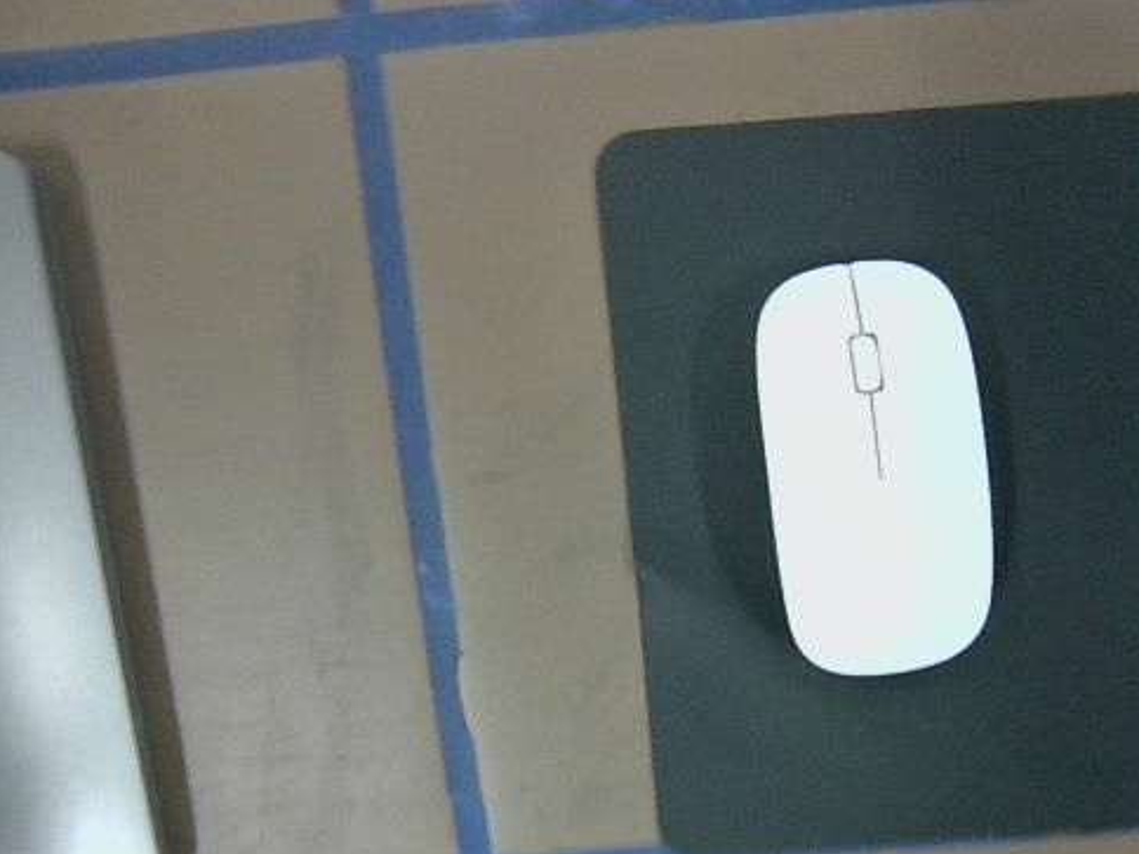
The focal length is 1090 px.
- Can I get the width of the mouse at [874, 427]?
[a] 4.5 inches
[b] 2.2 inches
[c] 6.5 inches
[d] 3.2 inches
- [b] 2.2 inches
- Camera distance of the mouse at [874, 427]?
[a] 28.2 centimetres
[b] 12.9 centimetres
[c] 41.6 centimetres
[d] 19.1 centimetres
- [a] 28.2 centimetres
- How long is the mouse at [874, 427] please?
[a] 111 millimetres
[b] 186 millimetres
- [a] 111 millimetres
